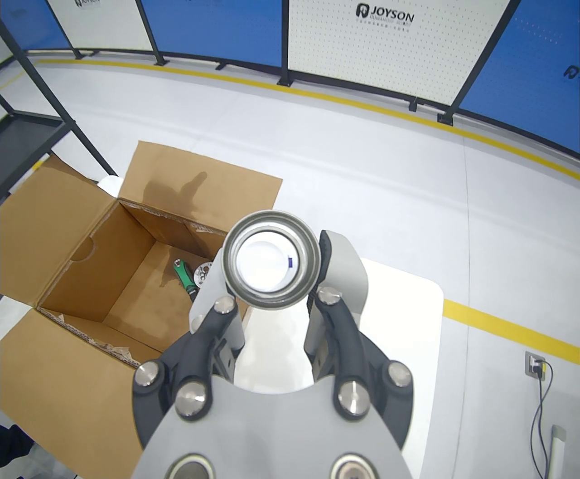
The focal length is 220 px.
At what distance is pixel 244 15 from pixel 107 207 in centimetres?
216.9

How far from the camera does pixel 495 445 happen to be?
0.784 metres

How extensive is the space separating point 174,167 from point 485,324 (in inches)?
57.25

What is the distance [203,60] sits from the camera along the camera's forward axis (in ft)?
6.758

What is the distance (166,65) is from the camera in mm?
2084

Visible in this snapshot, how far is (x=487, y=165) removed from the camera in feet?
5.315

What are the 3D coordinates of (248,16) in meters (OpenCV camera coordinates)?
(-0.284, -1.837, 1.634)

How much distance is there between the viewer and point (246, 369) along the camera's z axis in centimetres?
42.0

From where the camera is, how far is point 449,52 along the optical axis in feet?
4.713

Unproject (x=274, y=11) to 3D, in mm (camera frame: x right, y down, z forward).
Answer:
(-64, -1813, 1568)

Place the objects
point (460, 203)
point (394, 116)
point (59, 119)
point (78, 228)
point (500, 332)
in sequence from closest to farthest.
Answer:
point (78, 228) → point (59, 119) → point (500, 332) → point (460, 203) → point (394, 116)

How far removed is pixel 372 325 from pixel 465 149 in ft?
6.710

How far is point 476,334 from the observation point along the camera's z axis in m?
0.994

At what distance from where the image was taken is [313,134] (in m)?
1.666

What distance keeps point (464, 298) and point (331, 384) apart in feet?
4.596

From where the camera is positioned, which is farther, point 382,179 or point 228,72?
point 228,72

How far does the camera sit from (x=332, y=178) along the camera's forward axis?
1459mm

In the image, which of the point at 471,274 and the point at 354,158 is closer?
the point at 471,274

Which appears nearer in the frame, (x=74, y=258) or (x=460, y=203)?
(x=74, y=258)

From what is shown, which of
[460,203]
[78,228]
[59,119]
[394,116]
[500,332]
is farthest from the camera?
[394,116]

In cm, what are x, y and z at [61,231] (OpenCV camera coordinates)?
(-37.4, -1.8, 35.1)

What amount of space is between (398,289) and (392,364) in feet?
1.570

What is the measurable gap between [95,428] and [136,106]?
7.395 feet
